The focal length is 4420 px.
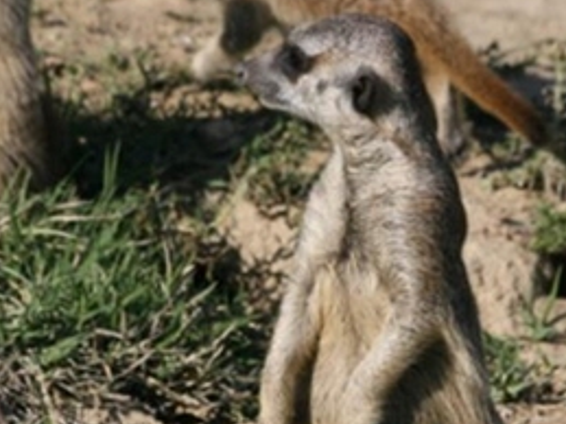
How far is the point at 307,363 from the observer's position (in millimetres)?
8399

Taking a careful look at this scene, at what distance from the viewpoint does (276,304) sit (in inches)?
426

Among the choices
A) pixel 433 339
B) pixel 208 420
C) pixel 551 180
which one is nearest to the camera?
pixel 433 339

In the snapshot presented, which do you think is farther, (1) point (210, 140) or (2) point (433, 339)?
(1) point (210, 140)

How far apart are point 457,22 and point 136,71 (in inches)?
42.5

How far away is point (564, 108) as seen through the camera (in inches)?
502

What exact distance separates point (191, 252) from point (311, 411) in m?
2.35

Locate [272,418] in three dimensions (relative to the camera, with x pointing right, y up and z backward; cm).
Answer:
(-2, -39, -832)

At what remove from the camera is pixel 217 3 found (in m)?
13.9

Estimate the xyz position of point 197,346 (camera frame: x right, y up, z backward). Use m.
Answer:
(-0.19, -0.31, -10.05)

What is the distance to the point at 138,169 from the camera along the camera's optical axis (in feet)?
38.7

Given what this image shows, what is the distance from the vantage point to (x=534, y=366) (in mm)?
10665

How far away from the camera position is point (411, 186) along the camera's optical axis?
8169 mm

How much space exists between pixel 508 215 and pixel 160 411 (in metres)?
2.35

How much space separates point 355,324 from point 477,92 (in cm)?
350

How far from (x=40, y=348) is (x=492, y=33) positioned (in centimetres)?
416

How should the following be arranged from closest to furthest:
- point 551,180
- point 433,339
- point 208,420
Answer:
point 433,339 < point 208,420 < point 551,180

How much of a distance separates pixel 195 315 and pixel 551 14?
3.94 m

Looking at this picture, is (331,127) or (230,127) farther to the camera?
(230,127)

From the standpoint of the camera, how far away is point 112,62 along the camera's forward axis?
41.8ft

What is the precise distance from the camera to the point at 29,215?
10732 mm

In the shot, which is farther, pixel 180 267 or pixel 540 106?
pixel 540 106

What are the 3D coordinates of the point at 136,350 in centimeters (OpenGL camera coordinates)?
(-32, -31, -974)
